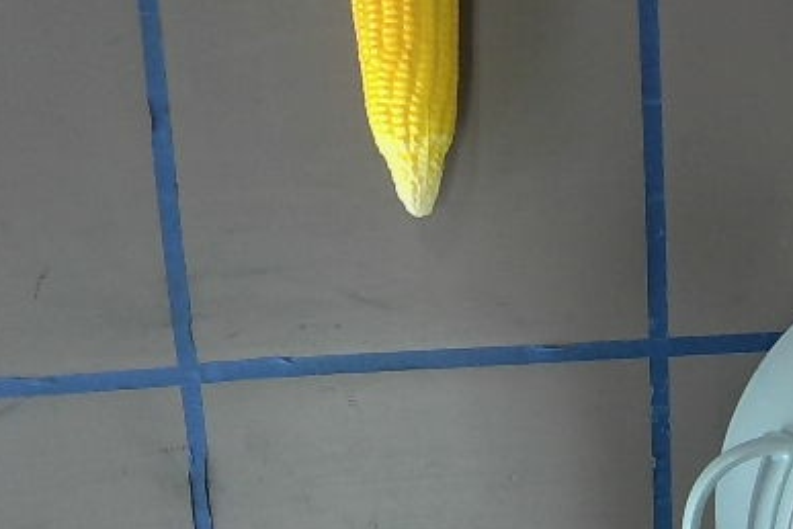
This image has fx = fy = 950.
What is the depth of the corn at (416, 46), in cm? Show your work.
Physical size ≈ 4.8 cm
Endpoints: (358, 50), (462, 44)
Apparent size = √((462 − 358)² + (50 − 44)²) = 104 px
Depth = focal length × physical size / apparent size = 950 × 4.8 / 104 = 43.8 cm
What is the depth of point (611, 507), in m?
0.494
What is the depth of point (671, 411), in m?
0.486
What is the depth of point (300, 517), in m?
0.494
